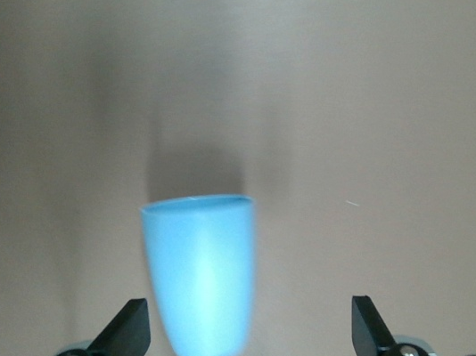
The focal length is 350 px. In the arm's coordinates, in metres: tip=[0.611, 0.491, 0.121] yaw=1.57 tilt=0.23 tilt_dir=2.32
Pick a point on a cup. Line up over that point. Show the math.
Cup: pixel (201, 275)
Spot straight below the gripper: (242, 277)
Offset right in the picture: about -0.025 m
Offset up in the picture: about 0.005 m
Picture right, in the arm's axes = (cos(yaw), sin(yaw)) = (cos(1.57), sin(1.57)) = (0.001, 1.000)
Picture up, in the arm's axes = (-sin(yaw), cos(yaw)) = (-1.000, 0.001)
Move = offset right * picture right + offset up * picture up = -0.025 * (0.001, 1.000) + 0.005 * (-1.000, 0.001) = (-0.005, -0.025) m
Goal = tip + move = (0.611, 0.491) + (-0.005, -0.025) = (0.606, 0.466) m
Distance to move = sqrt((-0.005)^2 + (-0.025)^2) = 0.025 m
Lined up before the move (within 0.02 m)? 0.025 >= 0.02, so no
